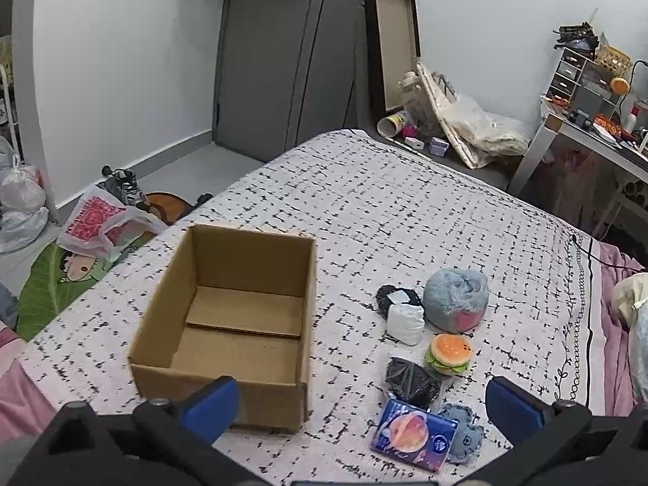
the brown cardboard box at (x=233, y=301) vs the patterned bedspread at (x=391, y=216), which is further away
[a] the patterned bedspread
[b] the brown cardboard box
a
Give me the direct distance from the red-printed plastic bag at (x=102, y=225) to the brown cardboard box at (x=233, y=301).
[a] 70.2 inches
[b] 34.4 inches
b
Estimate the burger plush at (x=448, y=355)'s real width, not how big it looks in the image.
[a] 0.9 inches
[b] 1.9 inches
b
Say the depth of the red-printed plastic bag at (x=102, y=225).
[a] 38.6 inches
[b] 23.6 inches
a
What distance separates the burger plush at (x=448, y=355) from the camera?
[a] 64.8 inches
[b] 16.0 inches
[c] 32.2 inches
b
